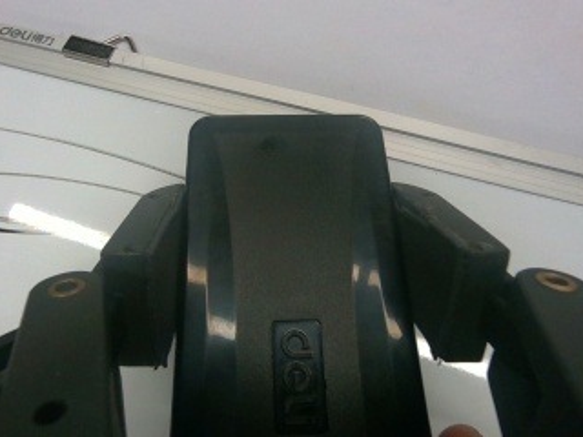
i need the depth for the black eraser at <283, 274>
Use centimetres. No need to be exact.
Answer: around 8 cm
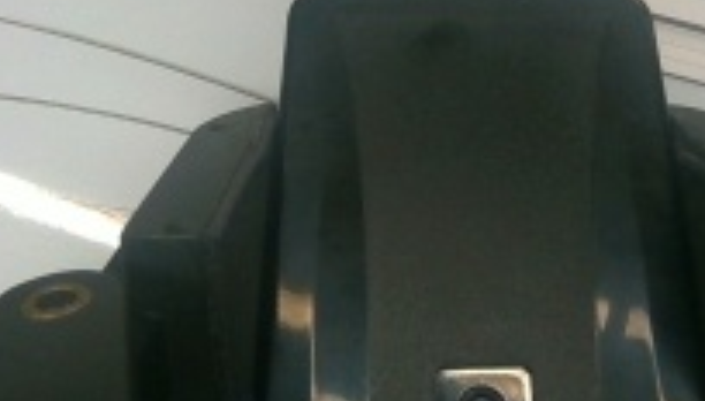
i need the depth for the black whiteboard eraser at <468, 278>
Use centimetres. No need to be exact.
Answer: around 8 cm
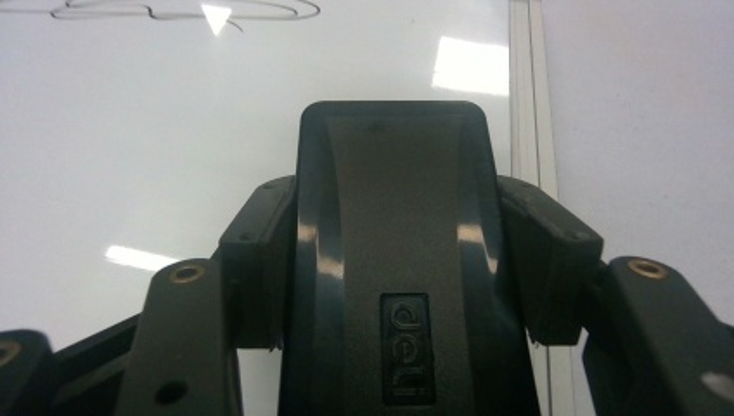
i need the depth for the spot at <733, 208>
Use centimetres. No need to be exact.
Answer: around 15 cm
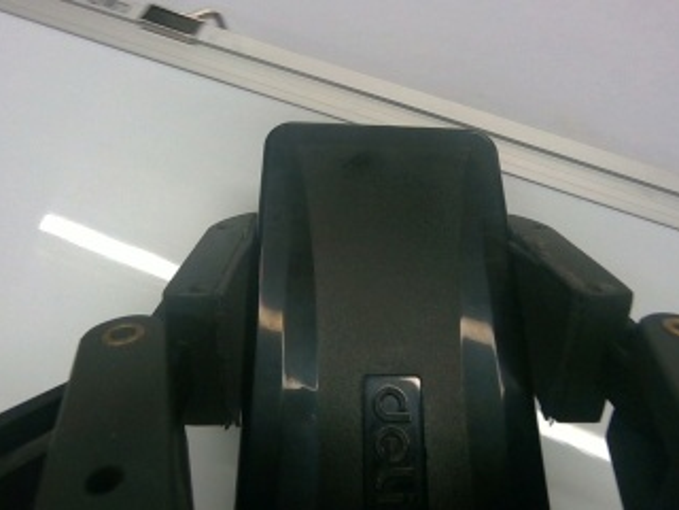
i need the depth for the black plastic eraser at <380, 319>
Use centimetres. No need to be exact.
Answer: around 8 cm
